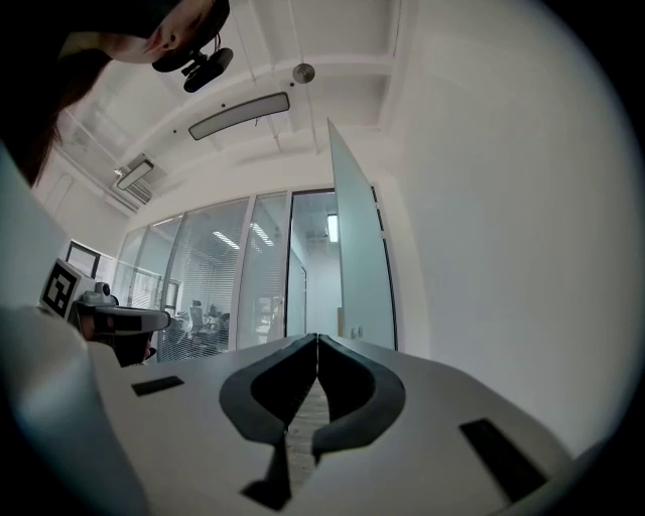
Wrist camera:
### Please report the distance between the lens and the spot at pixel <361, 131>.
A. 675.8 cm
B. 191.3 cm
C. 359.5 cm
B

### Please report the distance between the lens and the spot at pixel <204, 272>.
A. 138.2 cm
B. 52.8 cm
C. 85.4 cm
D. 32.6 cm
A

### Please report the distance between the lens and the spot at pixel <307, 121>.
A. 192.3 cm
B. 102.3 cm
A

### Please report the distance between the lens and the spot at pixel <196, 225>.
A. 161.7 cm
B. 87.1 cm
A

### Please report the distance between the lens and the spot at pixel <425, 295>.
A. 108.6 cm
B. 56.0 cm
A

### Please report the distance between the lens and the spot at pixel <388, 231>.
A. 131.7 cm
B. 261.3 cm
A

